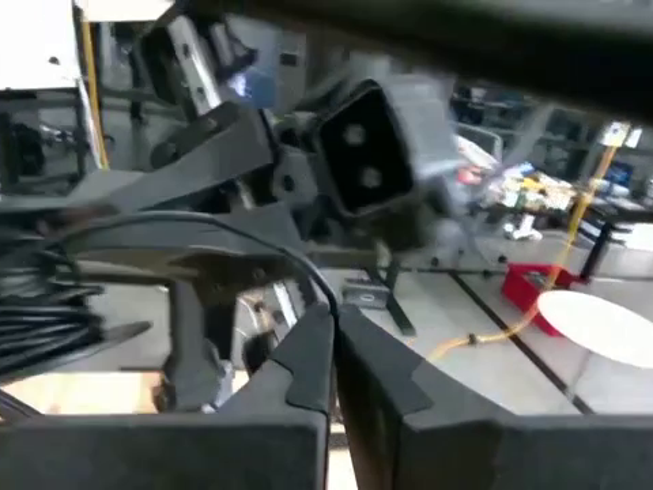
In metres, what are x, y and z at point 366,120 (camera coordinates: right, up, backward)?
(0.015, 0.049, -0.173)

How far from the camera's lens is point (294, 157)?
7.06 inches

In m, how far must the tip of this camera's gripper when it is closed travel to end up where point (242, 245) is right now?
0.06

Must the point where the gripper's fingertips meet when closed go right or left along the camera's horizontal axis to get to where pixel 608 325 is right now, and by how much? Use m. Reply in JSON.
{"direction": "right", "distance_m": 0.943}

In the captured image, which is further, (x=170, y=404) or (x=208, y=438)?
(x=170, y=404)

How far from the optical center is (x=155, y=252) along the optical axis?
0.14 m

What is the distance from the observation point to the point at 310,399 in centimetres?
6.2

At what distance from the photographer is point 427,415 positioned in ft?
0.19

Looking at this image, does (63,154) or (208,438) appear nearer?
(208,438)

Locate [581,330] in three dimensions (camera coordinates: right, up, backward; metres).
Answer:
(0.831, -0.278, -1.498)

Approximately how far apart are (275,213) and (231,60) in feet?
0.26

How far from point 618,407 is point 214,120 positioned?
2.63 m

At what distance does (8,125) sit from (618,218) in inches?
141.01

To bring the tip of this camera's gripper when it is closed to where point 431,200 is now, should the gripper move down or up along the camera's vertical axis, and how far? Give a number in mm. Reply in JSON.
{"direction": "up", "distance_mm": 36}

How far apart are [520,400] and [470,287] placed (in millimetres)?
1073

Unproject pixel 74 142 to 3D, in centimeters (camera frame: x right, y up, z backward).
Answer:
(-180.9, 73.7, -300.6)

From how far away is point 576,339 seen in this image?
144.3 cm

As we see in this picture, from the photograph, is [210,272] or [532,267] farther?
[532,267]

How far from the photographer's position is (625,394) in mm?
2309

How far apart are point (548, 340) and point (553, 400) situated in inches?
21.91

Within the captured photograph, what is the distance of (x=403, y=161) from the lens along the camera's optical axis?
171 millimetres

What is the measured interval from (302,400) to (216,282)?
0.407ft

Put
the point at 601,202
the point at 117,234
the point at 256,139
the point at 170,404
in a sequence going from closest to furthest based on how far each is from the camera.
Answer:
1. the point at 117,234
2. the point at 256,139
3. the point at 170,404
4. the point at 601,202

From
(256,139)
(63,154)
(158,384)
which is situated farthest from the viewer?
(63,154)

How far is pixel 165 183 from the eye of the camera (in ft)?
0.48

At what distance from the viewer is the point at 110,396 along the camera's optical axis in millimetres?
719

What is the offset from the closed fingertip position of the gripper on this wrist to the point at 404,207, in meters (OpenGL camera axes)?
(0.029, 0.034, -0.069)
